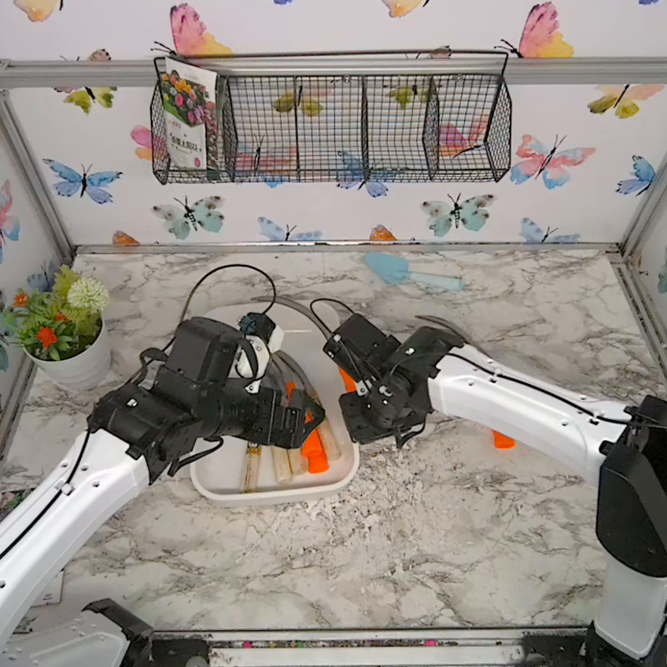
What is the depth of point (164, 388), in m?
0.59
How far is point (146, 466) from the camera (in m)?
0.52
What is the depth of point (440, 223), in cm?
124.6
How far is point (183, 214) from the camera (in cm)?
122.3
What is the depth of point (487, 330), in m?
1.10
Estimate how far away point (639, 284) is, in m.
1.24
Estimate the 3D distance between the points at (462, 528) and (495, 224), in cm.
63.6
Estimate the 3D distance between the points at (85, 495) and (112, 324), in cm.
67.5
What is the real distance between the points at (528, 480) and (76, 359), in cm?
72.7
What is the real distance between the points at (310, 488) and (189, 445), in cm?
32.2
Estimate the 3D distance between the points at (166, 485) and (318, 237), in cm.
60.6
